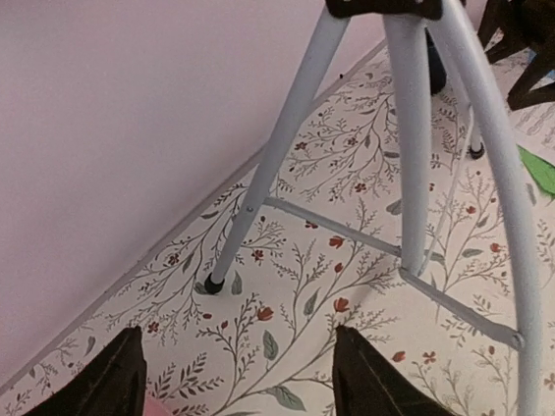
Lining up with the silver tripod leg seen at <329, 32> — what's the left/right and up/down move for the gripper?
1. left 3.9 centimetres; up 8.6 centimetres
2. right 3.9 centimetres; up 8.6 centimetres
3. right 3.9 centimetres; down 8.6 centimetres
4. left 3.9 centimetres; down 8.6 centimetres
-> 2.
How far must the end effector move forward until its tips are level with the silver tripod leg seen at <329, 32>?
1. 35.3 centimetres
2. 17.3 centimetres
3. 8.5 centimetres
-> 3.
